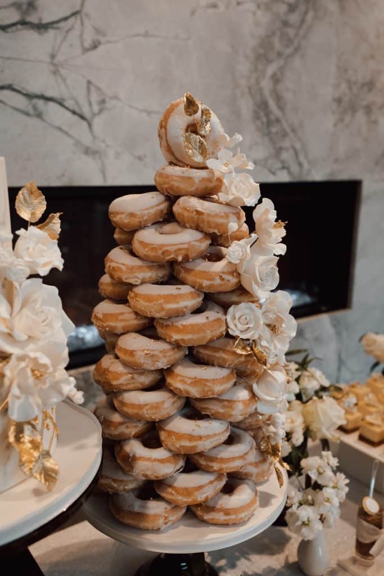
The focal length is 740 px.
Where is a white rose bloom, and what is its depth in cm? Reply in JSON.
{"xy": [269, 227], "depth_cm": 85.6}
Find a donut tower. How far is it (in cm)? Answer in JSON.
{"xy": [192, 334], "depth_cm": 84.7}
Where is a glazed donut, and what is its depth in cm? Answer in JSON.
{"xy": [169, 243], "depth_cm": 84.2}
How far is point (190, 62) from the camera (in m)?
1.335
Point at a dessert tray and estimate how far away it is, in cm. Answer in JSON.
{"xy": [192, 526], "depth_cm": 88.3}
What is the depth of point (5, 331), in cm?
73.3
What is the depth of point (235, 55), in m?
1.408
